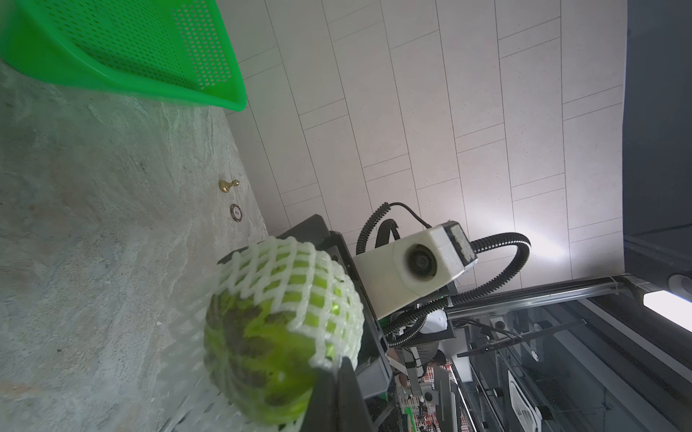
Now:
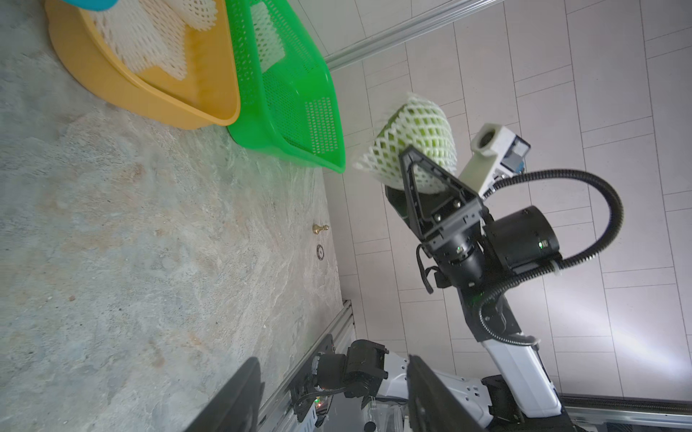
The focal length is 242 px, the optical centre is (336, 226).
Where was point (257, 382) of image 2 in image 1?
on the gripper
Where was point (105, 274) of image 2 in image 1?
out of view
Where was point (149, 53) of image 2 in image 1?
out of view
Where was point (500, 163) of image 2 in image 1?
moved
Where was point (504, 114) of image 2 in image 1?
[425, 21]
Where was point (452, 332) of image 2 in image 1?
hidden
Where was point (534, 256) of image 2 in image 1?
moved
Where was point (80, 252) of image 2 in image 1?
out of view
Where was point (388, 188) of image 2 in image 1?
moved
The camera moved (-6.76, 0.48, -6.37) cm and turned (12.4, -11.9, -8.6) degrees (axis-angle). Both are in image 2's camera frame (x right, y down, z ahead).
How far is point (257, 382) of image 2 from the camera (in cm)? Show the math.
Match in image 1: it moves with the camera, so can't triangulate
Depth by eye ≈ 8.5 cm
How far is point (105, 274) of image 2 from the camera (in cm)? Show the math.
Match in image 1: out of view, so can't triangulate
Depth by eye ≈ 20.5 cm
